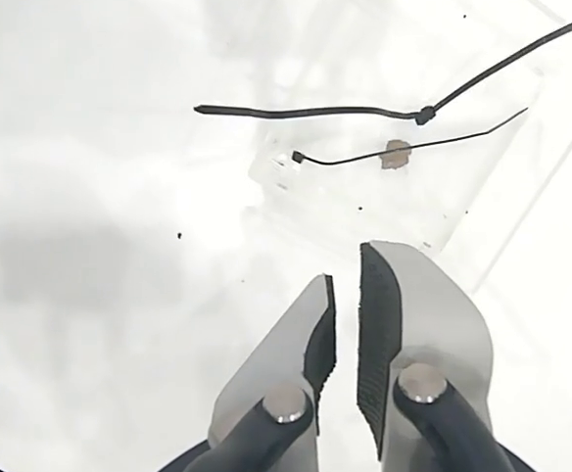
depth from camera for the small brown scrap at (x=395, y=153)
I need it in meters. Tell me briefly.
Approximately 0.195 m.

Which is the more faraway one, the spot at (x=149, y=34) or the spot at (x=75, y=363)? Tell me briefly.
The spot at (x=75, y=363) is further.

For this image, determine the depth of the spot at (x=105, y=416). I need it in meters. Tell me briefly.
It's 0.235 m away.

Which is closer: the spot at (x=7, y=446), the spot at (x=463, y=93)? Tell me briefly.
The spot at (x=463, y=93) is closer to the camera.

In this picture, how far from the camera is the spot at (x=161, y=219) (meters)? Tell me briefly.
Roughly 0.205 m from the viewpoint.

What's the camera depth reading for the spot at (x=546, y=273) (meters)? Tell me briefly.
Depth: 0.209 m.

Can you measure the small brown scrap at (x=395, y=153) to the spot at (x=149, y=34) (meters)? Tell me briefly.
~0.104 m

